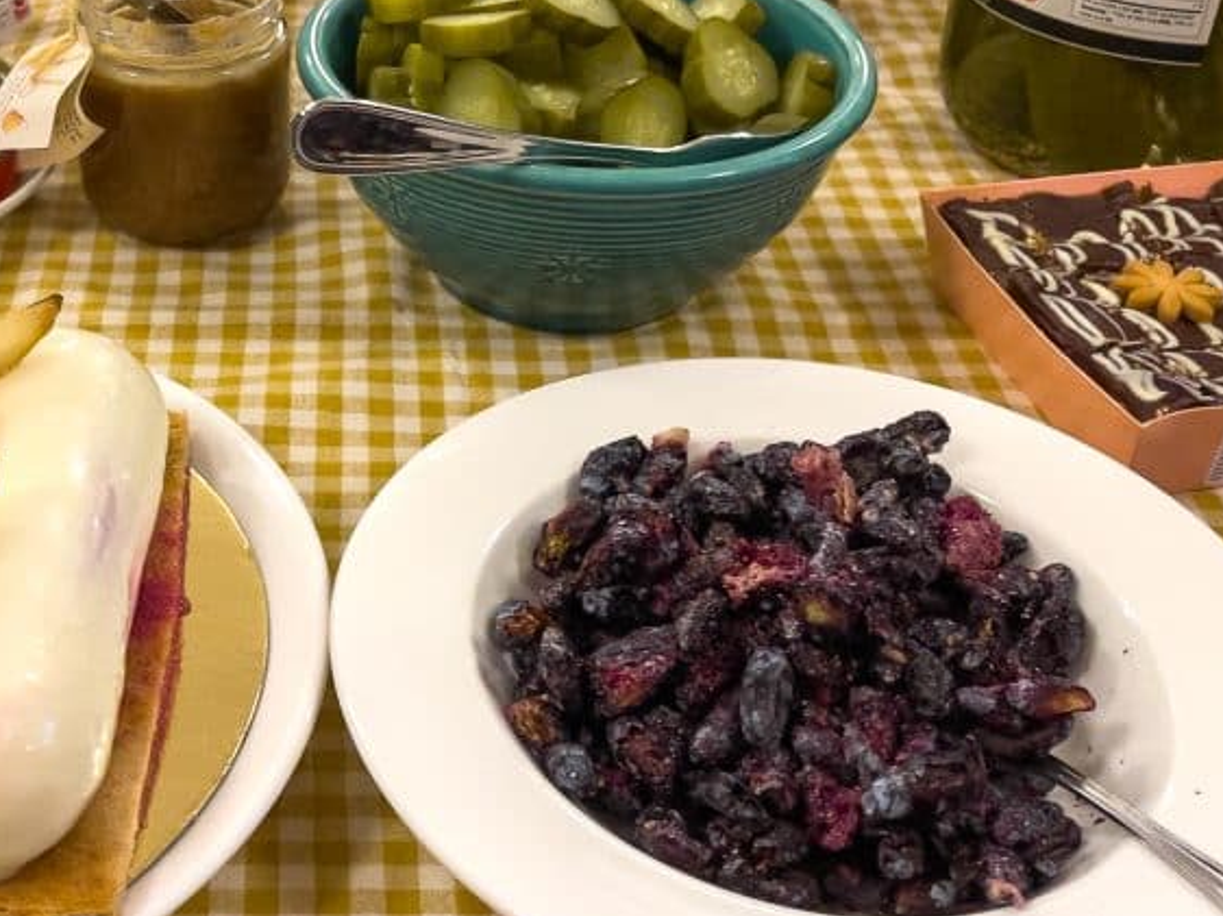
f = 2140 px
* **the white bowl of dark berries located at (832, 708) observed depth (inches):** 25.5
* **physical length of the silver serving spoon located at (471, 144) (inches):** 7.2
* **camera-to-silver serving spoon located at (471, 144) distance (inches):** 31.1
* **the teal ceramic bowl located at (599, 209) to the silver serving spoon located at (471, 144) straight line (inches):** 2.1
